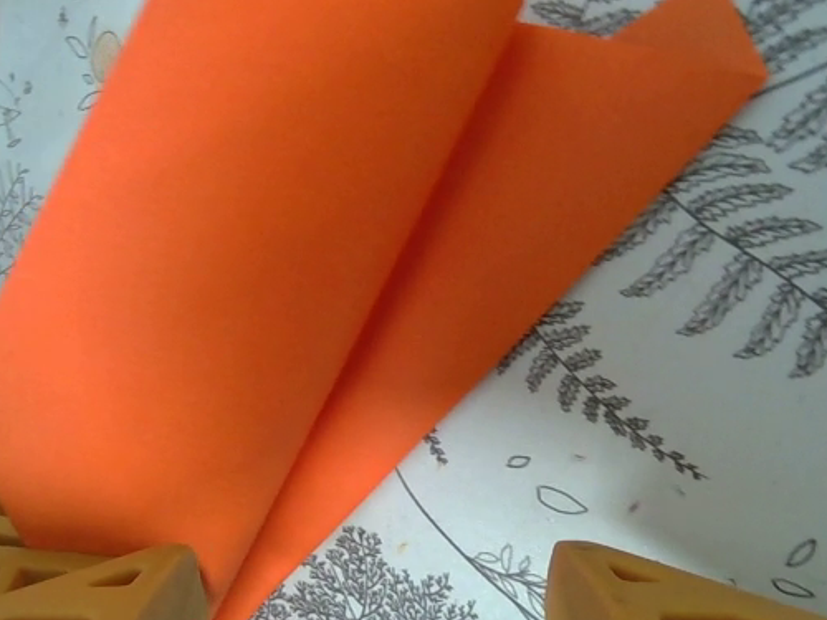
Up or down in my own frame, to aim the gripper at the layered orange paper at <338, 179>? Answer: up
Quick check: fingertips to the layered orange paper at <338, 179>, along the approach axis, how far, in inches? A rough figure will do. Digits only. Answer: 1
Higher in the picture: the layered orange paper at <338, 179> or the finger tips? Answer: the layered orange paper at <338, 179>
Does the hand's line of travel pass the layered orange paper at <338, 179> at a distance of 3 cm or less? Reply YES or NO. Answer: NO
